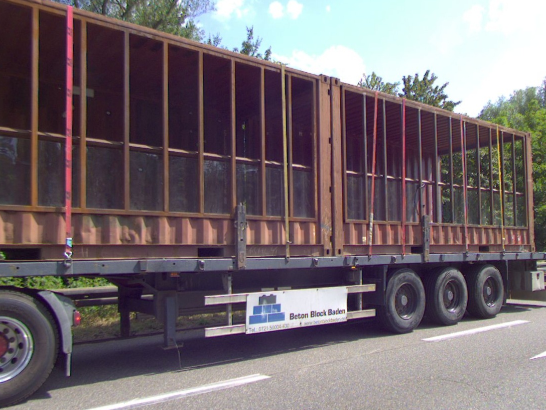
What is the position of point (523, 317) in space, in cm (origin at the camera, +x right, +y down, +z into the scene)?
(487, 211, 940)

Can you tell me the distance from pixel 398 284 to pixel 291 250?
7.40ft

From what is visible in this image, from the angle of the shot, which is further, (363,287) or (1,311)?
(363,287)

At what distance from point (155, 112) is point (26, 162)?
2124mm

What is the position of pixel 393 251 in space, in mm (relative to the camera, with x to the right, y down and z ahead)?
(1961, 730, 8014)

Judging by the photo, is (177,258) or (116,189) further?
(116,189)

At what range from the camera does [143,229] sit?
221 inches

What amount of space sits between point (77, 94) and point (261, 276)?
333 cm

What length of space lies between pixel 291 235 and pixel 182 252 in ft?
5.28

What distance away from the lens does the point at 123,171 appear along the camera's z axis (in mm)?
8000

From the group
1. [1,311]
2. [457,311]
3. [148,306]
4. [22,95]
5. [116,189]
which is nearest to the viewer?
[1,311]

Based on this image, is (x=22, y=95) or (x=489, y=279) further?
(x=489, y=279)

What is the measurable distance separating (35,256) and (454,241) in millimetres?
6865

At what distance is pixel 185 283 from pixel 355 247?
2.66 meters

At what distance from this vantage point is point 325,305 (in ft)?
23.4

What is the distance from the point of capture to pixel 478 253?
30.6 ft

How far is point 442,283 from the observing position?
28.4ft

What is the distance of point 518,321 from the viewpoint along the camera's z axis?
875 centimetres

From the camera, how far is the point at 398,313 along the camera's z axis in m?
7.95

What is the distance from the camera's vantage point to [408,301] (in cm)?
822

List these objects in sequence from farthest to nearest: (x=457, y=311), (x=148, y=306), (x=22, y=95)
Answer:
(x=457, y=311) → (x=22, y=95) → (x=148, y=306)

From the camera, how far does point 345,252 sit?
7339 millimetres

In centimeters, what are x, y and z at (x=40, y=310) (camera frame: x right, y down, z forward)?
(-225, 100, 491)
